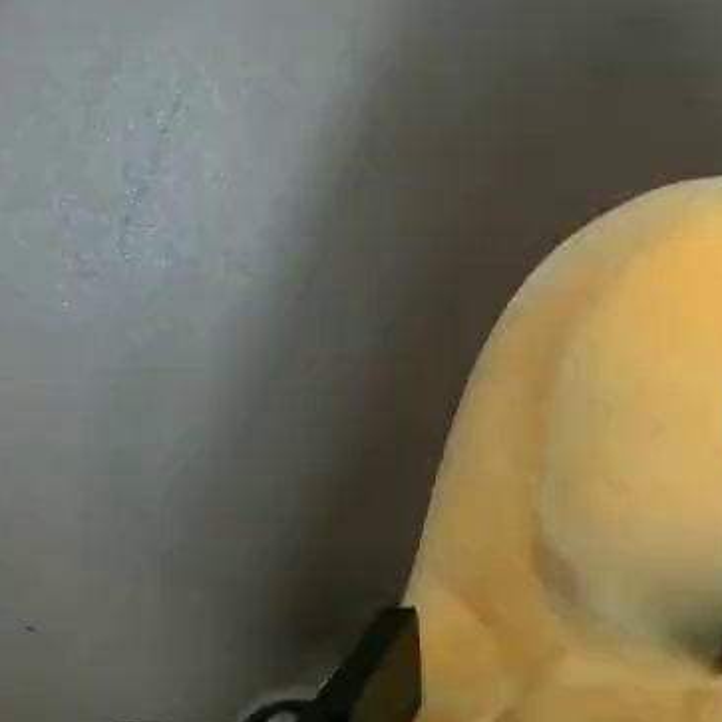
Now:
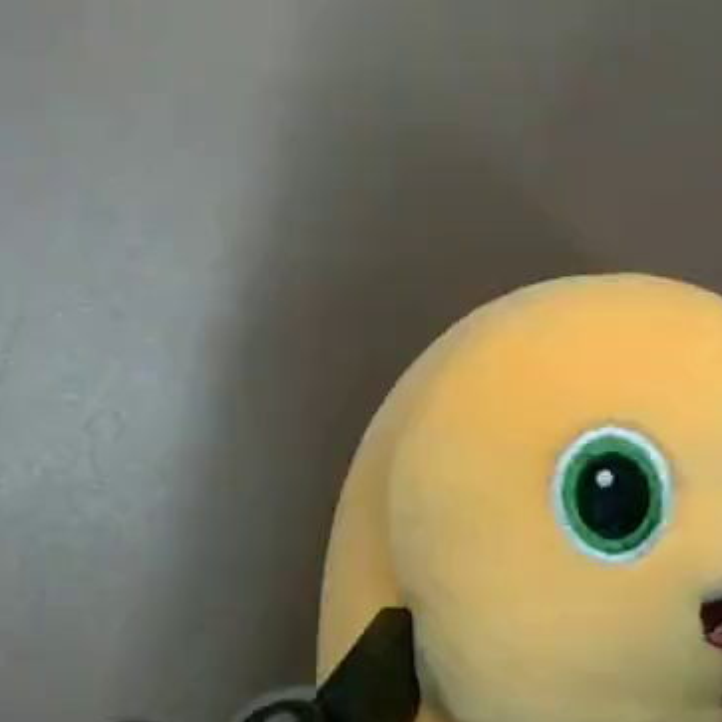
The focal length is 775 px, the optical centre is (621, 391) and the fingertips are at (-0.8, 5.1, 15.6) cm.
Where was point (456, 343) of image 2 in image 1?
[653, 221]
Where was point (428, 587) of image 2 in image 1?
[589, 471]
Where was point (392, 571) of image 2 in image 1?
[544, 444]
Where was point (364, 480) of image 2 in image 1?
[529, 338]
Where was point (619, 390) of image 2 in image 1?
out of view
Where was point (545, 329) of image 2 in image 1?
out of view
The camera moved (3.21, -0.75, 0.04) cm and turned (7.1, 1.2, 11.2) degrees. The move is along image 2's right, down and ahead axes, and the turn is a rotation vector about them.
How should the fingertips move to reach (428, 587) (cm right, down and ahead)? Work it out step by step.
Match in image 1: (589, 471)
Lens distortion: small
Without the rotation = (589, 471) rotated by (-7.1, -1.2, -11.2) degrees = (598, 576)
Disparity in x = 598 - 428 = 170 px
Pixels from centre = 598 - 621 = -23 px
Depth = (focal length * move right - pixels from centre * move ahead) / disparity = (775 * 3.21 - (-23) * 0.04) / 170 = (2487.75 - (-0.92)) / 170 = 2488.67 / 170 = 14.6 cm
Right of the camera = (x - centre x) * depth / focal length = (428 - 621) * 14.6 / 775 = -3.6 cm
Down from the camera = (y - centre y) * depth / focal length = (587 - 391) * 14.6 / 775 = 3.7 cm
Offset = (right, down, depth) - fingertips = (-3.6, 3.7, 14.6) - (-0.8, 5.1, 15.6) = (-2.8, -1.4, -1.0) cm
Between the fingers? maybe
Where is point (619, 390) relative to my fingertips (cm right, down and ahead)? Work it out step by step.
Match in image 1: out of view, so can't triangulate
Estimated depth: about 13.7 cm
Right of the camera = (x - centre x) * depth / focal length = (619 - 621) * 13.7 / 775 = 0.0 cm
Down from the camera = (y - centre y) * depth / focal length = (390 - 391) * 13.7 / 775 = 0.0 cm
Offset = (right, down, depth) - fingertips = (0.0, 0.0, 13.7) - (-0.8, 5.1, 15.6) = (0.8, -5.1, -1.9) cm
Between the fingers? no
